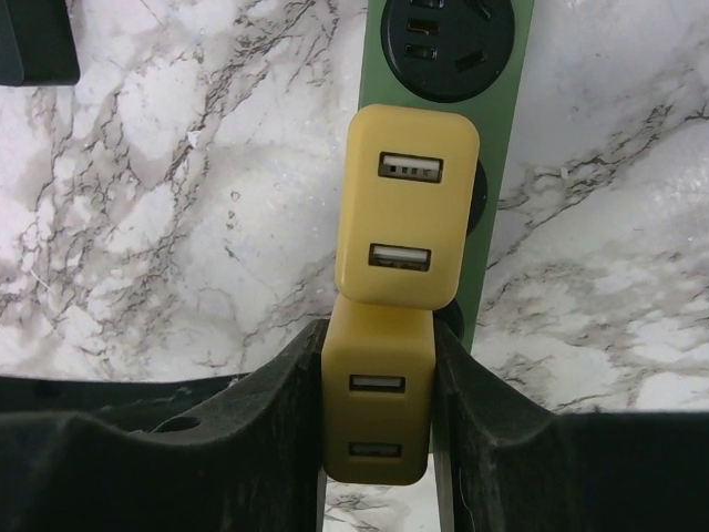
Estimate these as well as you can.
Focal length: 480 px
<question>how far away is the green power strip near [505, 111] from the camera in this shot
Give it in mm.</question>
<answer>Approximately 130mm</answer>
<question>how far away is the spot at [217, 33] from the camera in this shot
Give it in mm.</question>
<answer>Approximately 237mm</answer>
<question>how far away is the spot at [162, 54] from the camera in this shot
Give it in mm.</question>
<answer>Approximately 254mm</answer>
